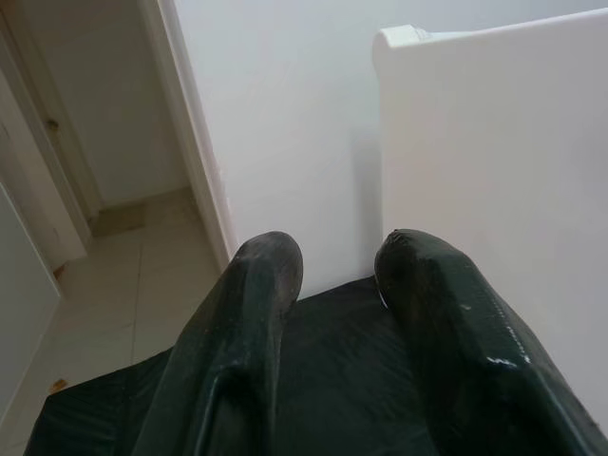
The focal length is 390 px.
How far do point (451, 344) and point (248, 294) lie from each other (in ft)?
0.11

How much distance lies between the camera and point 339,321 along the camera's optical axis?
0.54 m

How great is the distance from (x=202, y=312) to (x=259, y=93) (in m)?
0.46

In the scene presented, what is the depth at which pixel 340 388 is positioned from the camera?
0.43 meters

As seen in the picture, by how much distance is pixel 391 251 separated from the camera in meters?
0.09

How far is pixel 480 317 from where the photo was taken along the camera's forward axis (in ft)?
0.20

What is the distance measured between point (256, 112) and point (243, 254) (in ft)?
1.47

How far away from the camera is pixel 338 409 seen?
0.41m

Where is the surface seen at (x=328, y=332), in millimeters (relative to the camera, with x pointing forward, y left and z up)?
(517, -28, -142)

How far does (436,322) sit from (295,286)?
0.04 m

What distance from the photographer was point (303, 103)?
504 mm

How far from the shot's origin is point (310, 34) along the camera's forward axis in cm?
46.7

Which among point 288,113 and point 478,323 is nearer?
point 478,323

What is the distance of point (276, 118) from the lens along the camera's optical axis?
1.661ft

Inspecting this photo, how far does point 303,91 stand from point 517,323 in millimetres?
476

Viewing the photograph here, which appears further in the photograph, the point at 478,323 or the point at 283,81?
the point at 283,81

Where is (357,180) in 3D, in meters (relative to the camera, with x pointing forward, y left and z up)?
(0.568, -0.073, 0.068)

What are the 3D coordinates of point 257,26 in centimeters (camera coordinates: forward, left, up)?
(45.1, 5.8, 23.4)

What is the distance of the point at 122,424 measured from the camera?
1.387ft

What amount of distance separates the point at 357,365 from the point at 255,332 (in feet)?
1.41
